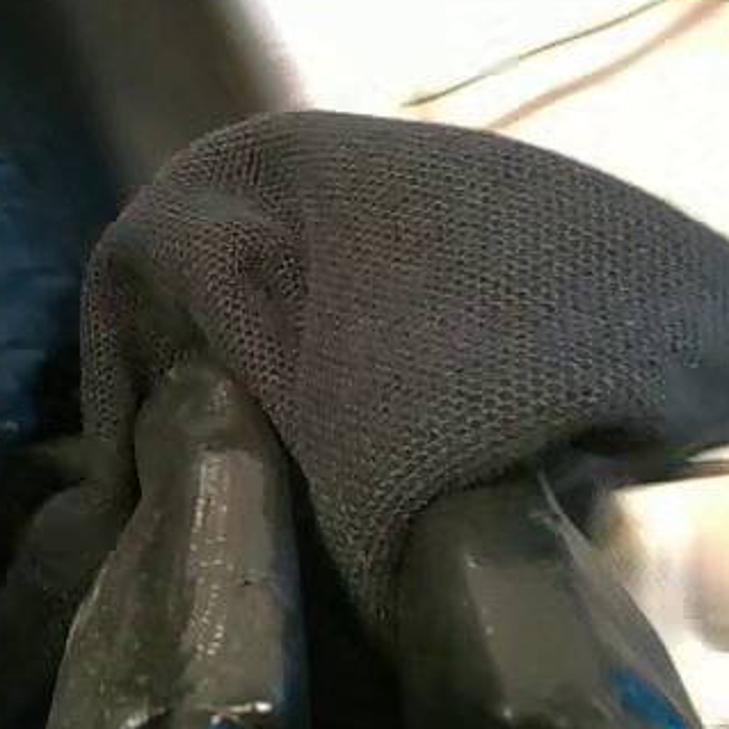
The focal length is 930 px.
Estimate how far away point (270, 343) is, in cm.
8.5
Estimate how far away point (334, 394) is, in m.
0.075
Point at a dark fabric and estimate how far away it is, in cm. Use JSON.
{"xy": [442, 302], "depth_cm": 7.1}
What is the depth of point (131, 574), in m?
0.066
